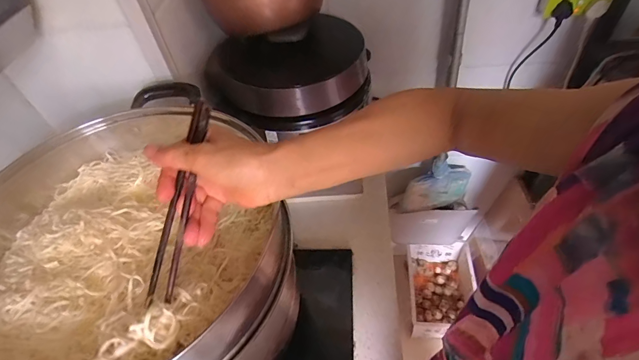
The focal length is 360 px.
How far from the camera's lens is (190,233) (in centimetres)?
31.0

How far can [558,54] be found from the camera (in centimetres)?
82.4

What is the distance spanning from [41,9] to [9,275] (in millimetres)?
339

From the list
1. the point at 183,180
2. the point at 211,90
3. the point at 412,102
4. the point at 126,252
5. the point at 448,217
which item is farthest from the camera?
the point at 448,217

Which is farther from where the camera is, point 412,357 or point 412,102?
point 412,357

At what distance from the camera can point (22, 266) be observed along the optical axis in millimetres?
399

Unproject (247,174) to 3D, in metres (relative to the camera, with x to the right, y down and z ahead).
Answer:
(-0.059, -0.005, 0.296)

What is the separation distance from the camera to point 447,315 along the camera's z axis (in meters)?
1.311

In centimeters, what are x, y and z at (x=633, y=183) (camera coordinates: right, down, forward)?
(17.9, 0.2, 20.5)

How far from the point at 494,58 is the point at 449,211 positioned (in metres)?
0.469

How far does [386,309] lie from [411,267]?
2.807ft

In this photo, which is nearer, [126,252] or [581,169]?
[581,169]

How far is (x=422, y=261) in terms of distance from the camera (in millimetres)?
1462

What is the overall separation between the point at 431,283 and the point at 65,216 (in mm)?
1280

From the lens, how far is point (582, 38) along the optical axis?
2.568ft

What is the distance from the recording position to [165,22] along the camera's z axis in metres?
0.538

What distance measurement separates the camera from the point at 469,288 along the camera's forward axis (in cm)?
131.1

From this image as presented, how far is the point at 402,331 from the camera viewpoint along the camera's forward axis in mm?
1325

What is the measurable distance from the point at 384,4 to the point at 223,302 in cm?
86.4

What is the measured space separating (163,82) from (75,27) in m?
0.129

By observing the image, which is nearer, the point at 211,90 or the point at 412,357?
the point at 211,90

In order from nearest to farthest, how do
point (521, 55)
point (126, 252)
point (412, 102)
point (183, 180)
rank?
1. point (183, 180)
2. point (412, 102)
3. point (126, 252)
4. point (521, 55)

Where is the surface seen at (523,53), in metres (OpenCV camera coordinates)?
(0.478, -0.296, 0.841)
